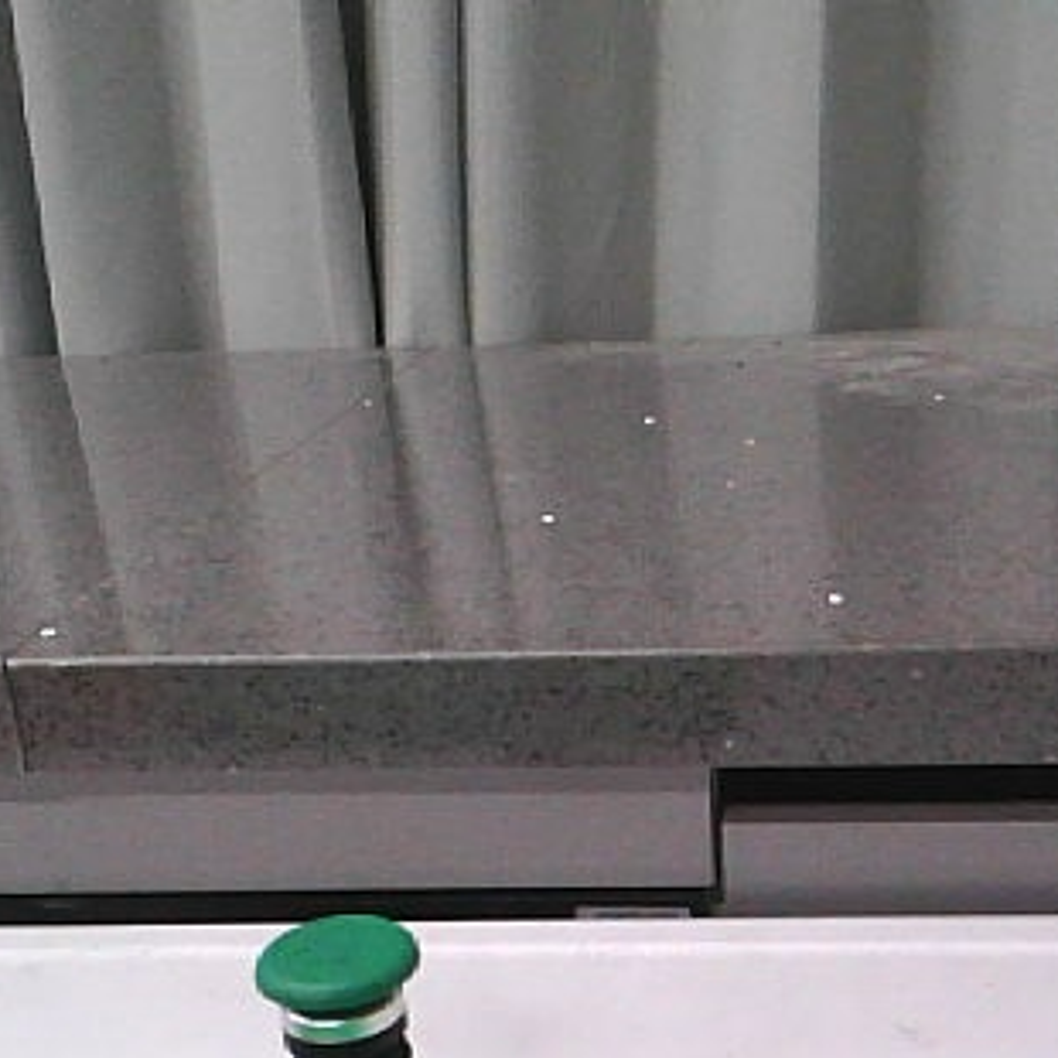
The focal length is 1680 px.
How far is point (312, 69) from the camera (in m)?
0.97
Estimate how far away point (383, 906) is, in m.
0.58
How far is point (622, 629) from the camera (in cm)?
54.2
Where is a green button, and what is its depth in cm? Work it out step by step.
Position in the image: (342, 964)
Edge pixels: (257, 965), (418, 965)
Size in pixels = 418 - 257 = 161 px
Actual size: about 3.7 cm
Distance = focal length * actual size / size in pixels = 1680 * 3.7 / 161 = 38.6 cm
